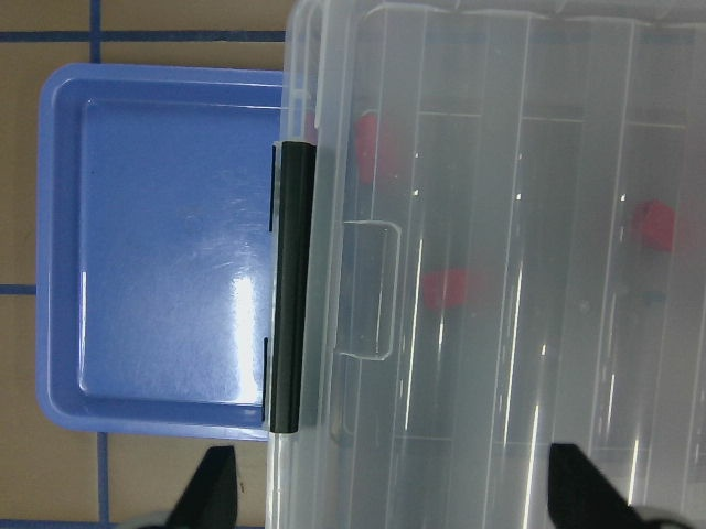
Taken left-right from the claw, the lid at [156, 237] is located 20 centimetres to the left.
Pointing the TCP at the lid at [156, 237] means moving it in the image up.
